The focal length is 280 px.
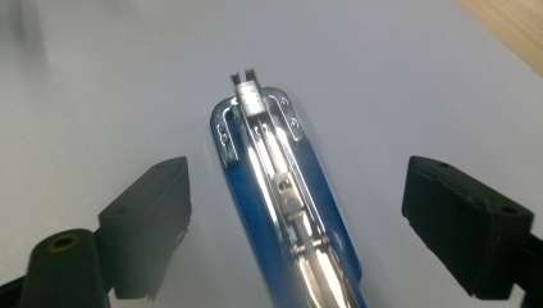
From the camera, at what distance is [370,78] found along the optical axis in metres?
0.204

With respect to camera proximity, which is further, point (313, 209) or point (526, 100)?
point (526, 100)

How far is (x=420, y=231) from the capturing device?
0.289 ft

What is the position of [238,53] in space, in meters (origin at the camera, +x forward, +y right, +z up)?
(0.225, -0.026, 0.081)

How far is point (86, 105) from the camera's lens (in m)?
0.210

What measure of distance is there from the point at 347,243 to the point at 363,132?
0.076m

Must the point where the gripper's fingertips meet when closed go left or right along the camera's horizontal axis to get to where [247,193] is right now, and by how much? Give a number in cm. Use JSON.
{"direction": "left", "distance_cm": 2.2}

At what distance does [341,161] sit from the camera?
0.177 metres

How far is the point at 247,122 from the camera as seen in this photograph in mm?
158

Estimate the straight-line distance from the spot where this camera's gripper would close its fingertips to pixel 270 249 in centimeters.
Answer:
5.4

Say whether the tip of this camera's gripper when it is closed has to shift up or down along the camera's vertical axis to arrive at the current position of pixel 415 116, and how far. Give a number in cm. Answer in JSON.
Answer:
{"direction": "up", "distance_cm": 3.2}

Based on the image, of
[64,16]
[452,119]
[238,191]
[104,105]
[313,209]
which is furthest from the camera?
[64,16]

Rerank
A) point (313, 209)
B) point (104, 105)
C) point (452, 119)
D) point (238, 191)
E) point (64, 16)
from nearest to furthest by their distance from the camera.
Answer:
point (313, 209)
point (238, 191)
point (452, 119)
point (104, 105)
point (64, 16)

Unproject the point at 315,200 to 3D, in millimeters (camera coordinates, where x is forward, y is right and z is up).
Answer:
(153, 24, -26)

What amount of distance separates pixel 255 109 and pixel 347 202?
76mm

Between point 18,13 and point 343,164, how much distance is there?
0.334 m

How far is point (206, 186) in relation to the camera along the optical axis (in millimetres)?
174

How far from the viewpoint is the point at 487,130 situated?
17.9 centimetres

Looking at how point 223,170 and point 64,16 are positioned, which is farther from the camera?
point 64,16

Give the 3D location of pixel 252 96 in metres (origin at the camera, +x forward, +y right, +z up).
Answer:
(0.162, -0.011, 0.033)

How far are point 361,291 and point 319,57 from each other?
0.541 feet

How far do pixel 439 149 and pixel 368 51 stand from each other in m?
0.092

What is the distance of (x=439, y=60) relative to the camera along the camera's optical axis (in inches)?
8.18

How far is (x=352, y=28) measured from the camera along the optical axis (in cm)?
22.9

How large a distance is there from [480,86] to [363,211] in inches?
5.06

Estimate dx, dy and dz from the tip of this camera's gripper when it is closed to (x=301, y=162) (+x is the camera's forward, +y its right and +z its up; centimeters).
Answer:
(5.0, 0.9, 0.2)

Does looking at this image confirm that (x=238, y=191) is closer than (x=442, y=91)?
Yes
